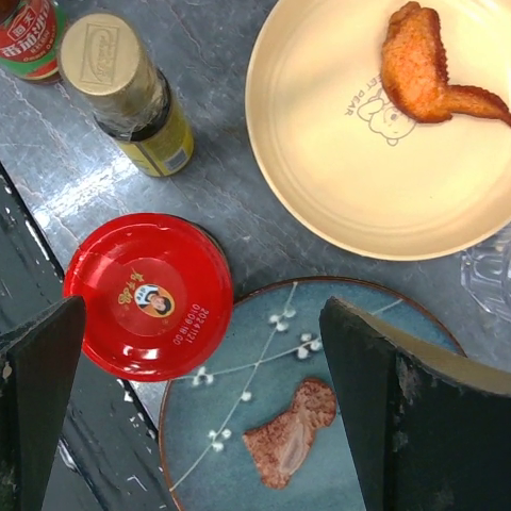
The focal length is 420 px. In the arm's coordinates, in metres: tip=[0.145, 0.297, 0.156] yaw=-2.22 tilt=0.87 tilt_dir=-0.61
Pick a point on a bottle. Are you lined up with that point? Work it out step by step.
Bottle: pixel (18, 31)
Spot straight below the gripper: (201, 304)
Gap right in the picture ~ -0.101 m
Gap up in the picture ~ 0.139 m
Picture right, in the arm's axes = (cos(yaw), sin(yaw)) = (cos(-2.22), sin(-2.22)) = (-0.605, -0.797)
Picture up, in the arm's axes = (-sin(yaw), cos(yaw)) = (0.797, -0.605)
Move = gap right * picture right + gap up * picture up = -0.101 * (-0.605, -0.797) + 0.139 * (0.797, -0.605) = (0.172, -0.004) m
Goal = tip + move = (0.145, 0.297) + (0.172, -0.004) = (0.317, 0.293) m
Distance to move = sqrt(0.172**2 + (-0.004)**2) = 0.172 m
Lined up (within 0.02 m)? 0.172 >= 0.02, so no
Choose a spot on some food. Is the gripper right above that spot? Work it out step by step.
Food: pixel (413, 52)
Spot straight below the gripper: (201, 304)
Gap right in the picture ~ 0.126 m
Gap up in the picture ~ 0.141 m
Picture right, in the arm's axes = (cos(yaw), sin(yaw)) = (cos(-2.22), sin(-2.22)) = (-0.605, -0.797)
Picture up, in the arm's axes = (-sin(yaw), cos(yaw)) = (0.797, -0.605)
Move = gap right * picture right + gap up * picture up = 0.126 * (-0.605, -0.797) + 0.141 * (0.797, -0.605) = (0.036, -0.186) m
Goal = tip + move = (0.145, 0.297) + (0.036, -0.186) = (0.181, 0.111) m
Distance to move = sqrt(0.036**2 + (-0.186)**2) = 0.189 m
Lined up (within 0.02 m)? 0.189 >= 0.02, so no
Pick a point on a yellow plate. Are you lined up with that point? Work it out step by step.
Yellow plate: pixel (390, 186)
Spot straight below the gripper: (201, 304)
Gap right in the picture ~ 0.121 m
Gap up in the picture ~ 0.062 m
Picture right, in the arm's axes = (cos(yaw), sin(yaw)) = (cos(-2.22), sin(-2.22)) = (-0.605, -0.797)
Picture up, in the arm's axes = (-sin(yaw), cos(yaw)) = (0.797, -0.605)
Move = gap right * picture right + gap up * picture up = 0.121 * (-0.605, -0.797) + 0.062 * (0.797, -0.605) = (-0.024, -0.134) m
Goal = tip + move = (0.145, 0.297) + (-0.024, -0.134) = (0.121, 0.163) m
Distance to move = sqrt((-0.024)**2 + (-0.134)**2) = 0.136 m
Lined up (within 0.02 m)? 0.136 >= 0.02, so no
